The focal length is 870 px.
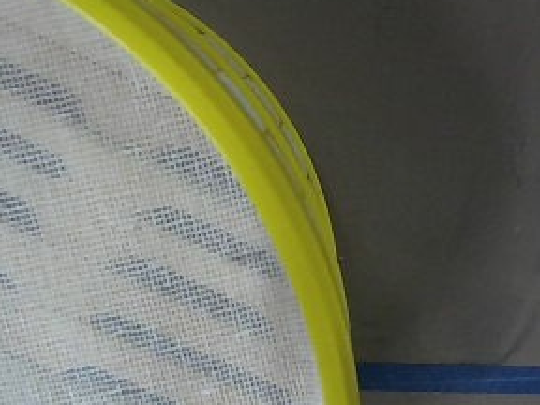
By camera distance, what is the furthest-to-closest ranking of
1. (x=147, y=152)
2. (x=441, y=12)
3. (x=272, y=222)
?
(x=441, y=12), (x=147, y=152), (x=272, y=222)

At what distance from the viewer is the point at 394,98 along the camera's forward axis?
27.6 centimetres

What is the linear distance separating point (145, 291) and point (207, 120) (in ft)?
0.206

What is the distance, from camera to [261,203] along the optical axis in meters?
0.150

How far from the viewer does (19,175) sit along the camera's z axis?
19.1 cm

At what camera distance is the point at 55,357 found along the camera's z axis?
0.199m

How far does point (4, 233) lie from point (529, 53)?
0.170 m

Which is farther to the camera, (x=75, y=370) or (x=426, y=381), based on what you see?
(x=426, y=381)

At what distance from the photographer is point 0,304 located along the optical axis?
198 mm

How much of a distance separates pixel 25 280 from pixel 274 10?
0.402 feet

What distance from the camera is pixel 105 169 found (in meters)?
0.190

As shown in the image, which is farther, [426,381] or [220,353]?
[426,381]

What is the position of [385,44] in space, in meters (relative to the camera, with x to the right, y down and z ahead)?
(0.036, -0.050, 0.273)

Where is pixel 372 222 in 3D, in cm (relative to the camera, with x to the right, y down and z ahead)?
(3.3, 0.6, 28.2)

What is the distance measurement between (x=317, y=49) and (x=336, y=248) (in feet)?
0.210

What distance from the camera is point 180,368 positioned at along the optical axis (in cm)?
19.8

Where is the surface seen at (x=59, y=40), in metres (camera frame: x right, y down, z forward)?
(-0.044, -0.034, 0.183)

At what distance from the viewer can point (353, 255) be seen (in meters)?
0.283

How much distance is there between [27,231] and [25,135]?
0.070ft

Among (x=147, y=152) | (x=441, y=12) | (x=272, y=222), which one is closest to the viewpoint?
(x=272, y=222)

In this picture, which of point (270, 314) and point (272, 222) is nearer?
point (272, 222)

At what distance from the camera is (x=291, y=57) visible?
0.901 feet

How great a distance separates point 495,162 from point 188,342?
0.130 meters
